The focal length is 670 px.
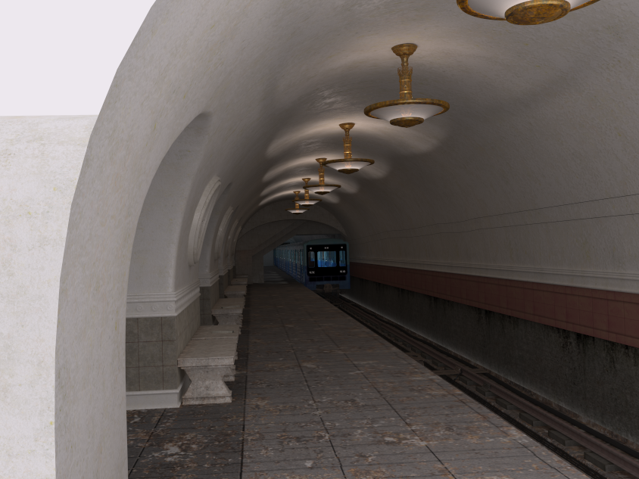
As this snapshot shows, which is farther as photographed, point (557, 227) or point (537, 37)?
point (557, 227)

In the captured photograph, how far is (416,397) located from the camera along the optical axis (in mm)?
7303

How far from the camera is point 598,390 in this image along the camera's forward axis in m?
9.60

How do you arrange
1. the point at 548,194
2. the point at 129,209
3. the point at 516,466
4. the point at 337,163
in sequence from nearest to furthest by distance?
the point at 129,209
the point at 516,466
the point at 548,194
the point at 337,163

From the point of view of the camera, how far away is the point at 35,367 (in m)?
4.43

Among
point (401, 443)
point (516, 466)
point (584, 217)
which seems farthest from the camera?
point (584, 217)

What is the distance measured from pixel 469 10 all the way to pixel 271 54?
6.86 ft

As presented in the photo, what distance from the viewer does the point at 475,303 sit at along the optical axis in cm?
1450

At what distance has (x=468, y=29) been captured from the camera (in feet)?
23.9

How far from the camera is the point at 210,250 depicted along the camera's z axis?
518 inches

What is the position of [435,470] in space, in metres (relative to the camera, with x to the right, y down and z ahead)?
(0.85, 1.69, 4.93)

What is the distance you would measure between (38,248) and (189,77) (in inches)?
60.4

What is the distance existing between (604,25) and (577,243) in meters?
4.21

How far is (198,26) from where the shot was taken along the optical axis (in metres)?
3.78

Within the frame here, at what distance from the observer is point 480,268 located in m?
14.0

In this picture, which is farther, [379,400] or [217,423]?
[379,400]

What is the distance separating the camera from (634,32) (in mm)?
6125

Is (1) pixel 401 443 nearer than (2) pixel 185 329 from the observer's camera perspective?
Yes

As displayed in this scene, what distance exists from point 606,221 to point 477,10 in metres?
5.27

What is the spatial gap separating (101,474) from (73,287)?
122 centimetres

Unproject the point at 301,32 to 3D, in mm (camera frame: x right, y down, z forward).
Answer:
(-162, -1878, 6090)

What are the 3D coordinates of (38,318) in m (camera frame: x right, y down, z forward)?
(-1.87, 0.53, 4.44)

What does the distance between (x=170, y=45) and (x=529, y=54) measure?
5184 mm
